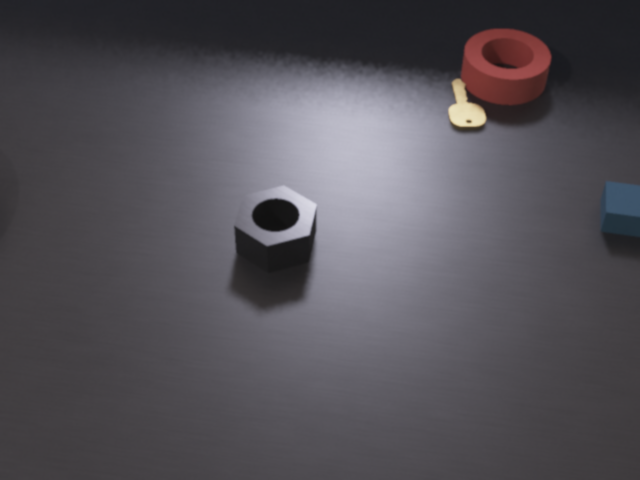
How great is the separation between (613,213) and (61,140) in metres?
0.311

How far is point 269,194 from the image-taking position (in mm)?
525

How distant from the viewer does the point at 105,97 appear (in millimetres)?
612

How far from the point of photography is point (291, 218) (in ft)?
1.740

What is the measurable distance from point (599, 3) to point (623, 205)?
0.216 metres

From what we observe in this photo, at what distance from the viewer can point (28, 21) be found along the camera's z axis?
667 millimetres

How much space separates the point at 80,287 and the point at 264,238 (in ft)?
0.314

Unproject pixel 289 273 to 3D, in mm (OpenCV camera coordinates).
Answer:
(-16, 17, 515)

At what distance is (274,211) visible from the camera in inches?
20.87

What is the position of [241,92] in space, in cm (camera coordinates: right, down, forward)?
(-4.8, -9.0, 61.7)

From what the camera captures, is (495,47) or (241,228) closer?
(241,228)

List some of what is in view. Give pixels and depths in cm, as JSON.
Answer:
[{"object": "key", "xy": [465, 110], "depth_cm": 60.3}, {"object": "nut", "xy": [270, 214], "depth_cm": 53.1}]

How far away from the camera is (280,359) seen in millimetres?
477

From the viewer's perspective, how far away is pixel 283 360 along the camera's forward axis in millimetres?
476

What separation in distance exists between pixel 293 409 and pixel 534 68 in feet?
0.893

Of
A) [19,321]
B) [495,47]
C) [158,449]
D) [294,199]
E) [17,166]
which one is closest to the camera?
[158,449]

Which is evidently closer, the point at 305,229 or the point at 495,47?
the point at 305,229

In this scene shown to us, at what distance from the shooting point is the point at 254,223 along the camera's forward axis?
20.09 inches
